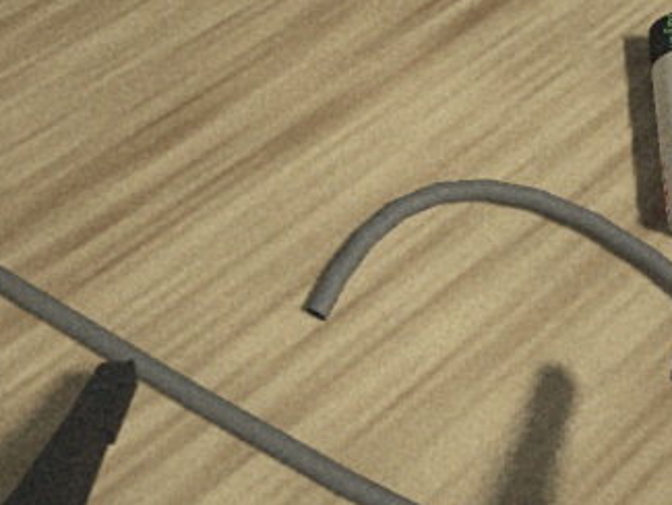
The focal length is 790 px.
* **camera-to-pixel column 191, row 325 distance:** 157 millimetres
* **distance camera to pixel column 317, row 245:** 164 millimetres
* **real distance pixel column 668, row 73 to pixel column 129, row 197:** 120 millimetres
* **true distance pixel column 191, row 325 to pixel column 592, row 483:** 80 millimetres
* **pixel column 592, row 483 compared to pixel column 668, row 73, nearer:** pixel column 592, row 483
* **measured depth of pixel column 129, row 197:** 167 millimetres
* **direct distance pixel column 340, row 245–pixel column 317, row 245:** 5 millimetres
